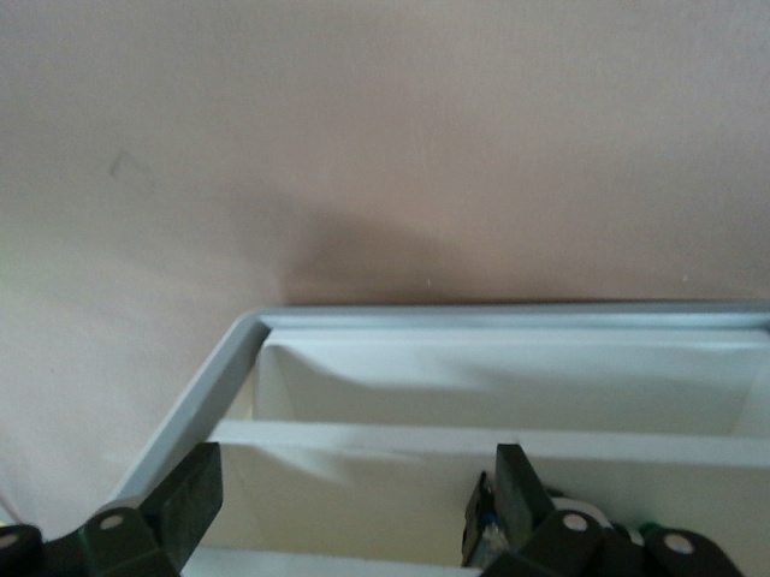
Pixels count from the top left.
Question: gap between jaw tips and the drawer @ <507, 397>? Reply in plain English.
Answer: Something like 11.4 cm.

